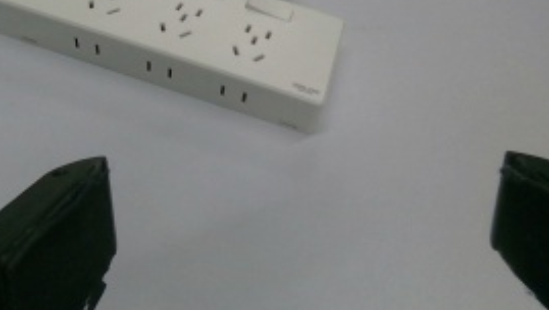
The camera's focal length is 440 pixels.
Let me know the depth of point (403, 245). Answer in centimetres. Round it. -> ~22 cm
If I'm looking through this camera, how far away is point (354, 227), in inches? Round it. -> ~9 in
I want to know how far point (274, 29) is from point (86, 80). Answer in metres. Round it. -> ~0.11 m
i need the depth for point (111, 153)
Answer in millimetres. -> ~219 mm
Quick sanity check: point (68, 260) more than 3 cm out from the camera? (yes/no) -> yes
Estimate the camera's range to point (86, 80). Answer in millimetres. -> ~246 mm
